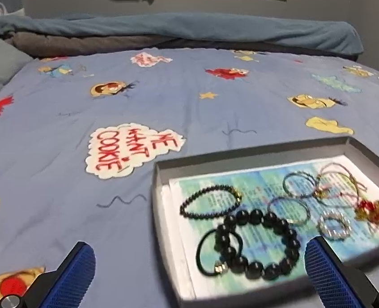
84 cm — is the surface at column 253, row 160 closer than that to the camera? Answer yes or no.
yes
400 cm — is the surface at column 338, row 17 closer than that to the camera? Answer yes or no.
yes
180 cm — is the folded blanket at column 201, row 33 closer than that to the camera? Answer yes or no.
yes
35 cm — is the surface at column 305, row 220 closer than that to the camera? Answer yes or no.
yes
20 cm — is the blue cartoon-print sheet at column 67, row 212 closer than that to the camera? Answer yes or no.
no
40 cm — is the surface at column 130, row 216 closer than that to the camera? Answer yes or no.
yes
